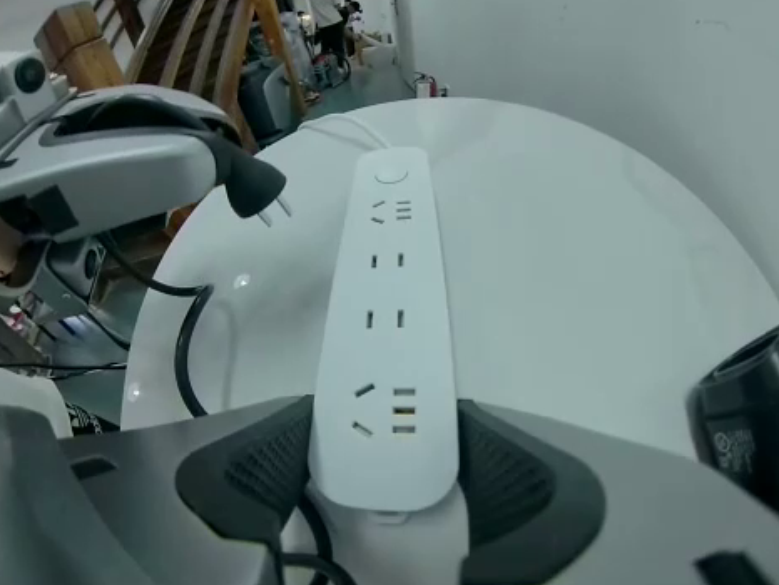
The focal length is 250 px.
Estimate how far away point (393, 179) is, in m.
0.13
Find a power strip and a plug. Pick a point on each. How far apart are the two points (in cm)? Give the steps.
Power strip: pixel (386, 305), depth ≈ 10.2 cm
Plug: pixel (253, 184), depth ≈ 9.2 cm
Offset in the image plane ≈ 7.4 cm
Depth offset = 10.2 - 9.2 = 1.0 cm
Total distance = sqrt(offset in the image plane^2 + depth offset^2) = sqrt(7.4^2 + 1.0^2) = 7.5 cm
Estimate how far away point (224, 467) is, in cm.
4.5
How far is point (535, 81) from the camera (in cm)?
45.7
